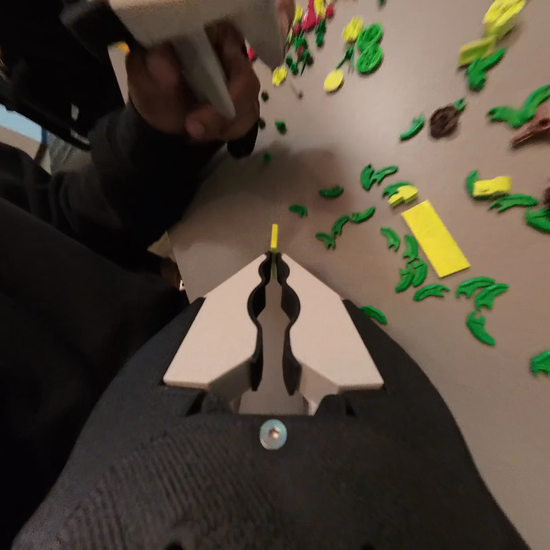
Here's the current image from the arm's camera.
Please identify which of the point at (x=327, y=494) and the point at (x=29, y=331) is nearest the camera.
the point at (x=327, y=494)
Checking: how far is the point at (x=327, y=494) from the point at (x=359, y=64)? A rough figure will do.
10 in
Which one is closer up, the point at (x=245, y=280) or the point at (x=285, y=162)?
the point at (x=245, y=280)
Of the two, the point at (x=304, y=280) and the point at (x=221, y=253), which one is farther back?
the point at (x=221, y=253)
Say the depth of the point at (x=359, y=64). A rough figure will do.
7 in
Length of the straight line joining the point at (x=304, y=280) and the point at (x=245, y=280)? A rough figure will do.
1 in
